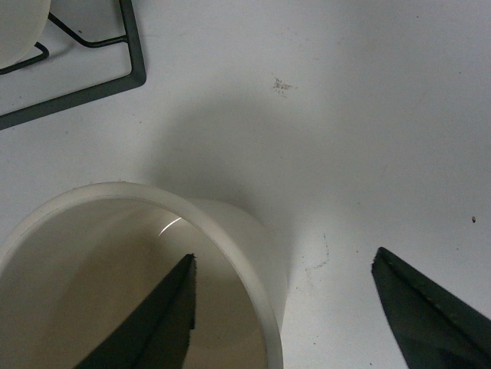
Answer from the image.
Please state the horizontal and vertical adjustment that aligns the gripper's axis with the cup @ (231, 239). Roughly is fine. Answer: left 12 mm; up 16 mm
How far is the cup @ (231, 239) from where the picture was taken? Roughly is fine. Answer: around 83 mm
